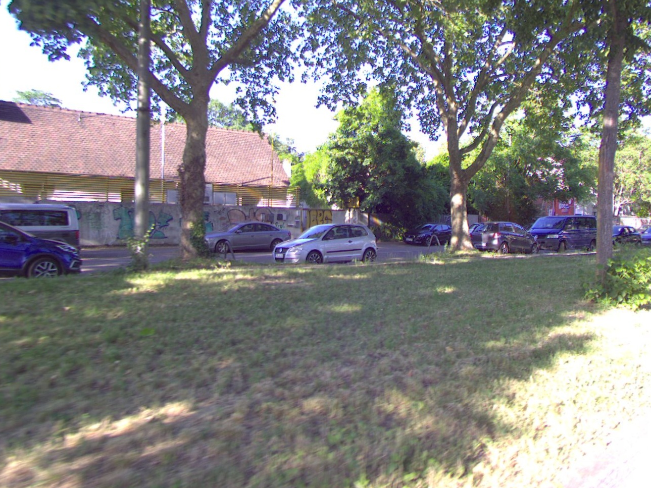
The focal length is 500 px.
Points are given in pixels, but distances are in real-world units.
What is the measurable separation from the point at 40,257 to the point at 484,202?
1301 inches

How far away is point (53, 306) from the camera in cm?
670

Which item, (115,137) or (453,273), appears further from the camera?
(115,137)

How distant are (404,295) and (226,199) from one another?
20.2m

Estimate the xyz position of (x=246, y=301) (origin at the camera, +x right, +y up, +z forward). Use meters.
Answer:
(-1.16, -0.81, 7.40)

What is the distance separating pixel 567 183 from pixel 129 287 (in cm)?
3683

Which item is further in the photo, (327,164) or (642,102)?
(327,164)

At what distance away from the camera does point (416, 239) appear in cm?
3135

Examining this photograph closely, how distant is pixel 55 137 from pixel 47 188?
4.73m

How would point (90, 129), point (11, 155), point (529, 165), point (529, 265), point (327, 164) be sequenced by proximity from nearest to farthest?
point (529, 265)
point (11, 155)
point (90, 129)
point (327, 164)
point (529, 165)

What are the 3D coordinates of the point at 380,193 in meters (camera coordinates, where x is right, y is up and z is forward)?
(3.30, 2.95, 29.90)

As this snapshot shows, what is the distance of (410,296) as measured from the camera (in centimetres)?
824

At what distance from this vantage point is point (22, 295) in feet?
23.8

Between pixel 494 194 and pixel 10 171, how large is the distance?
106ft

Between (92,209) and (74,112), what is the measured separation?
746 cm

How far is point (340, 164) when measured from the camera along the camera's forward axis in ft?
102

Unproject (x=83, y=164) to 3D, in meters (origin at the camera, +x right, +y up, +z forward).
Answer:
(-12.05, 3.84, 24.87)

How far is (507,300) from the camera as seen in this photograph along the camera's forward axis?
817 cm

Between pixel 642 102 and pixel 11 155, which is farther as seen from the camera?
pixel 11 155

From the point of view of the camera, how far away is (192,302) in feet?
23.5

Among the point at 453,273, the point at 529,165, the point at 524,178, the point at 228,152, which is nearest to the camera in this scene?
the point at 453,273

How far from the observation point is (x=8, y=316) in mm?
6141

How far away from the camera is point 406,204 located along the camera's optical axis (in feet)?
109
